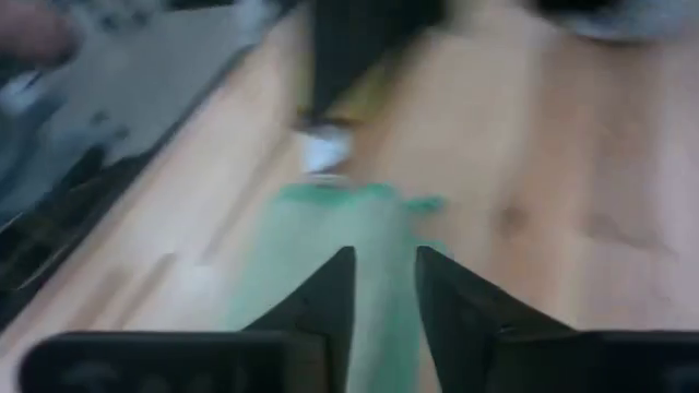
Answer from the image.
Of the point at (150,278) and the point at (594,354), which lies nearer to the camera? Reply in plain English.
Of the point at (150,278) and the point at (594,354), the camera is closer to the point at (594,354).

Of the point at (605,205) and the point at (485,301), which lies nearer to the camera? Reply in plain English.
Of the point at (605,205) and the point at (485,301), the camera is closer to the point at (485,301).

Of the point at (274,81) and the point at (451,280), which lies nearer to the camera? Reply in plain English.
Of the point at (274,81) and the point at (451,280), the camera is closer to the point at (451,280).

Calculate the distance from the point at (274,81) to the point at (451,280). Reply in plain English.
distance from the point at (274,81) to the point at (451,280) is roughly 34.6 centimetres

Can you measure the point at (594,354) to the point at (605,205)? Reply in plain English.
The vector from the point at (594,354) to the point at (605,205) has a length of 19.7 centimetres.

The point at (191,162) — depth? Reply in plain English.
In this image, the depth of the point at (191,162) is roughly 33.5 centimetres.

